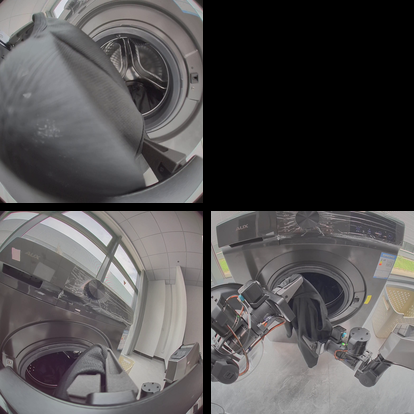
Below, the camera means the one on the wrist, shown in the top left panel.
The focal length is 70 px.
| the surface at <157, 76> or the dark cloth at <141, 99> in front | the dark cloth at <141, 99> |
| sensor-to-surface at <116, 62> distance | 41 cm |
| the surface at <147, 106> distance to camera | 26 cm |
